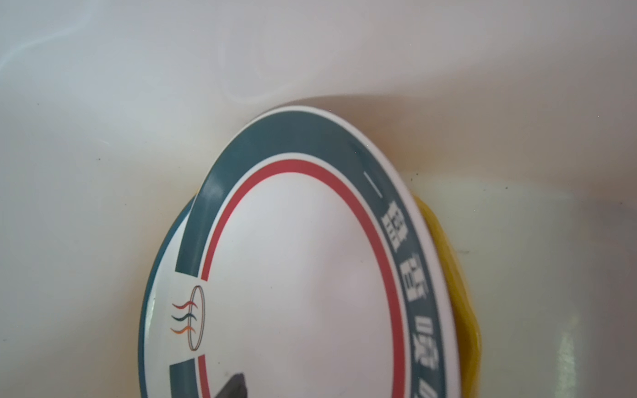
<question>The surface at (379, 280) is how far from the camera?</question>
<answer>Around 9.6cm</answer>
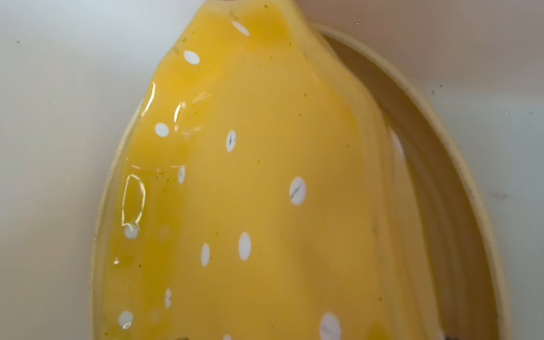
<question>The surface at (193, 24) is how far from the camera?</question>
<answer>Around 17.4cm</answer>
